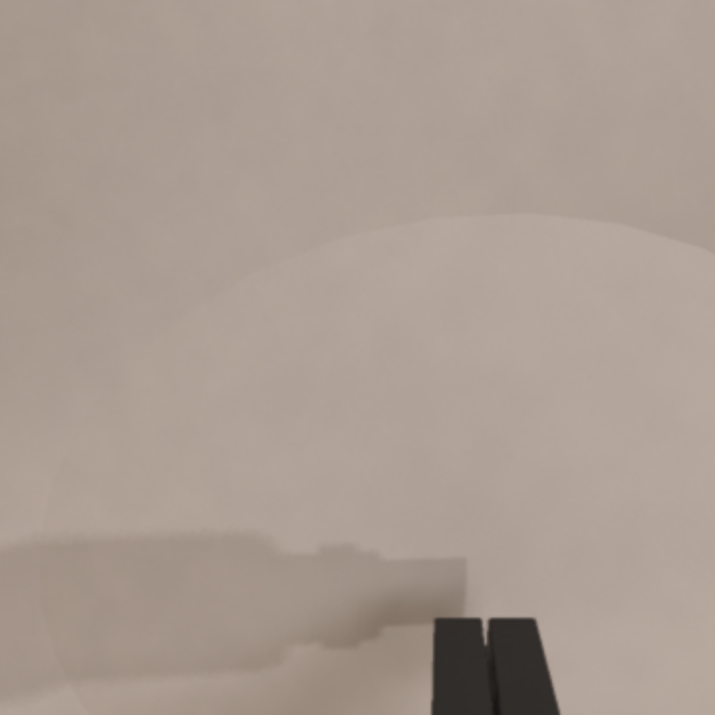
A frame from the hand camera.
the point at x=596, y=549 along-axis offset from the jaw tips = 1.3 cm
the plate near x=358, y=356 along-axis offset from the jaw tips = 1.1 cm
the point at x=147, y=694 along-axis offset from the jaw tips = 0.9 cm
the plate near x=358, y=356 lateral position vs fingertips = 1.8 cm left
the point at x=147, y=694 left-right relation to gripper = left
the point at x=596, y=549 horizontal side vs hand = right
